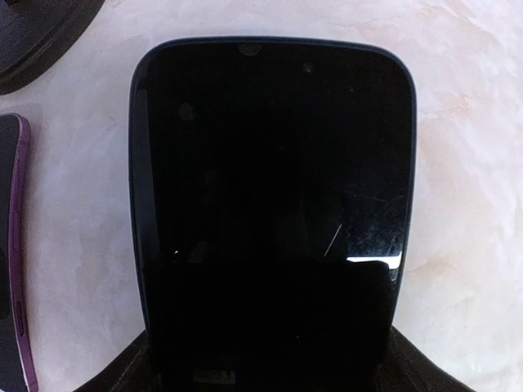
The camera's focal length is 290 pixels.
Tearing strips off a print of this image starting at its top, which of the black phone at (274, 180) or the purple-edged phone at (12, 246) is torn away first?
the black phone
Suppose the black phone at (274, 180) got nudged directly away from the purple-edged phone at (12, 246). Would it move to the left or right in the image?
right
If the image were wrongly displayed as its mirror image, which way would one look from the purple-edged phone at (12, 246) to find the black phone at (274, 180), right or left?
left
